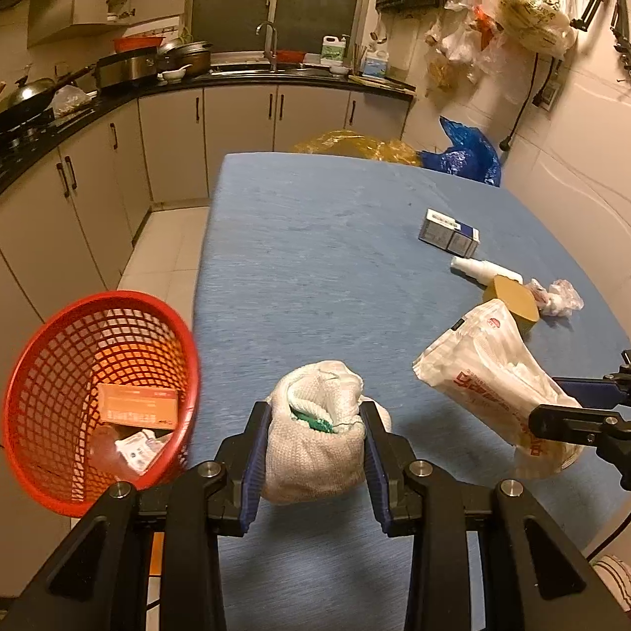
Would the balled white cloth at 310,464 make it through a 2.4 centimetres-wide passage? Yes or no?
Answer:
No.
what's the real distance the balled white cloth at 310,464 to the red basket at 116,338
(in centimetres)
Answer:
Just about 28.4 centimetres.
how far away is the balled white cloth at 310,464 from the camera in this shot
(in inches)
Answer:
I'd say 3.7 inches.
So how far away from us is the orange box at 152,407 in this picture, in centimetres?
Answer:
Looks like 29.6 centimetres.
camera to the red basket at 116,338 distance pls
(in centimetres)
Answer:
27.9 centimetres or so.
